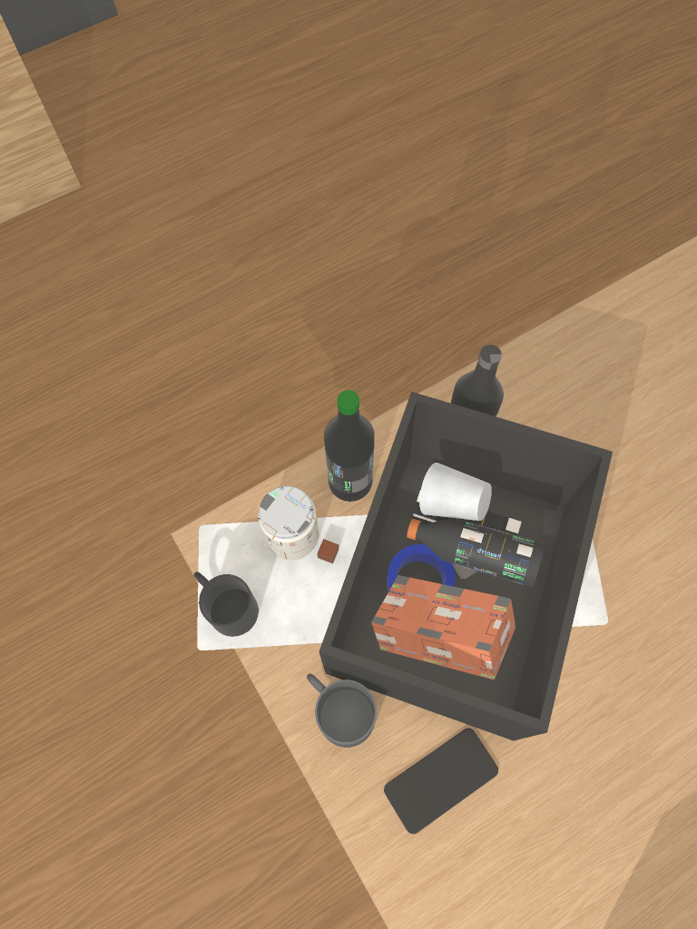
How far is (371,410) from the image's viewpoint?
2157 mm

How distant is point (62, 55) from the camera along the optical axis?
2.719 metres

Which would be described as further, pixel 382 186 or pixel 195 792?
pixel 382 186

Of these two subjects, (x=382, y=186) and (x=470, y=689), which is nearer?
(x=470, y=689)

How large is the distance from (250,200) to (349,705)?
5.955 ft

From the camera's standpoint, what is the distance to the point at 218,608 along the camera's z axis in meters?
1.213

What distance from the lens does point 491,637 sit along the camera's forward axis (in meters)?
1.000

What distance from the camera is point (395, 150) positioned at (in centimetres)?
253.0

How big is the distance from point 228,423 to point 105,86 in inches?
55.62

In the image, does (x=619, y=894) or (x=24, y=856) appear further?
(x=24, y=856)

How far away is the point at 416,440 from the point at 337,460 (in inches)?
6.56

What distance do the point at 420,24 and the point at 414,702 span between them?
100.76 inches

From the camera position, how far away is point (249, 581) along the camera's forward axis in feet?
4.046

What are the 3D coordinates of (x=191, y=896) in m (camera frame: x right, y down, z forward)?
(-0.351, 0.970, 1.694)

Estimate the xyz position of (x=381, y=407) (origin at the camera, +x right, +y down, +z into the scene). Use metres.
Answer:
(0.095, -0.162, 2.160)

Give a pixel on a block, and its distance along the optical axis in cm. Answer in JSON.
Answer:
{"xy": [328, 551], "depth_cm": 122.3}

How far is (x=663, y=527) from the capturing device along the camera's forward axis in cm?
126.1

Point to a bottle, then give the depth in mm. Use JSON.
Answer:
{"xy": [349, 450], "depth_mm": 1102}

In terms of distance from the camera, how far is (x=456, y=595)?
1071 millimetres
